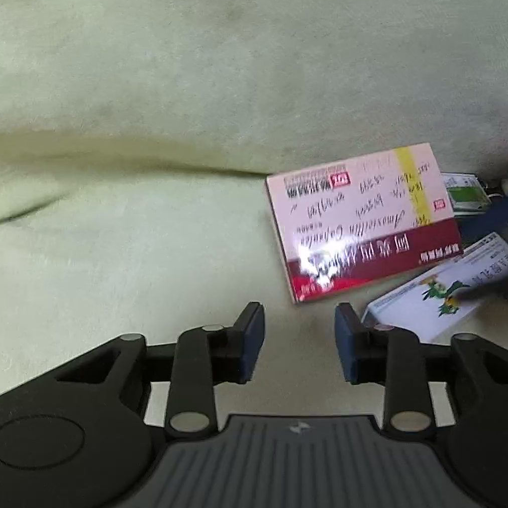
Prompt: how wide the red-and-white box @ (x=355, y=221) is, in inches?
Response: I'd put it at 2.7 in.

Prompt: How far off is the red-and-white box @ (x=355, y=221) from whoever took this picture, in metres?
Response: It's 0.207 m away.

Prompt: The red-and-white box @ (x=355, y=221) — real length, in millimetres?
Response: Around 100 mm, longest side.

